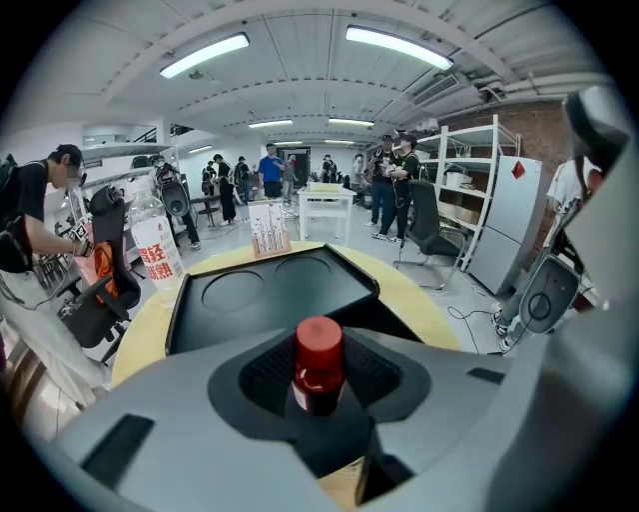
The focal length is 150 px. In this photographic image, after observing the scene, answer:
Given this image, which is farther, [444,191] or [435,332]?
[444,191]

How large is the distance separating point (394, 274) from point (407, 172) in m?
2.23

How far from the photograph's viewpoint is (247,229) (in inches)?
109.72

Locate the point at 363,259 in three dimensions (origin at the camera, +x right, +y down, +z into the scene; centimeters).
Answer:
(12.2, 1.0, 39.8)

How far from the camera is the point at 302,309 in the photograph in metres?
0.16

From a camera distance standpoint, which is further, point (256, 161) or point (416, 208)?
point (256, 161)

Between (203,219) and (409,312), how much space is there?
15.365 ft

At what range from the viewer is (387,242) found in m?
2.36

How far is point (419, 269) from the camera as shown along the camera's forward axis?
5.252 ft

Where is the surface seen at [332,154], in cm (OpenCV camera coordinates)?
(51.8, -377.4, 498.1)

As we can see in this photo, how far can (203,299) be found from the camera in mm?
160

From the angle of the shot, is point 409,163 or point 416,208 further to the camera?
point 409,163

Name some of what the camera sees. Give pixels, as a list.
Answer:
- small bottle (318, 365)

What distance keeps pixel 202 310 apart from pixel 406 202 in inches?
105.40

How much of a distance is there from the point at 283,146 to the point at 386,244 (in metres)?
5.50

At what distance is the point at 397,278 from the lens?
0.32 metres

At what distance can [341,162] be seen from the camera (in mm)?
5068

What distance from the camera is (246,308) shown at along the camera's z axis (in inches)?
6.16
